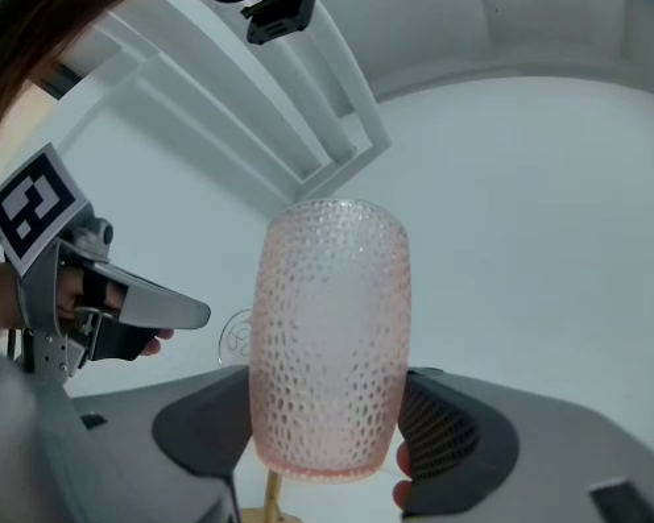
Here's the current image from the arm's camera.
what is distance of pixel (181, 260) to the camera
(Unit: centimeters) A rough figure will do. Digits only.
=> 58
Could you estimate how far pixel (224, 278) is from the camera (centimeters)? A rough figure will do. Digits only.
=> 71
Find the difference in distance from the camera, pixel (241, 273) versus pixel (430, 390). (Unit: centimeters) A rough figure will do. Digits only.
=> 72
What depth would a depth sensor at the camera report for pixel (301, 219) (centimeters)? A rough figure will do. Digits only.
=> 8
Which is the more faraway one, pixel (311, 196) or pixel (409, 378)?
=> pixel (311, 196)
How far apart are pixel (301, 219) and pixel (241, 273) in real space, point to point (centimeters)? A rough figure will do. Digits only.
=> 78
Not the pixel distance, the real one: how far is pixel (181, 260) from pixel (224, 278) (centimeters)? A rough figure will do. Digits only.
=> 18
